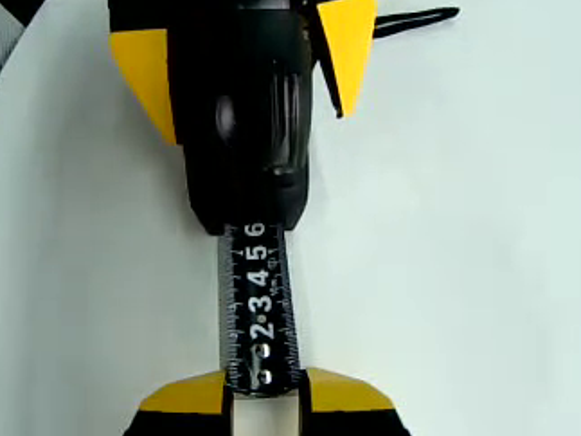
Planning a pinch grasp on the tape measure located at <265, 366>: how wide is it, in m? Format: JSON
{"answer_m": 0.023}
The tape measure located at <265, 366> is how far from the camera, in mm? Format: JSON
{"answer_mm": 115}
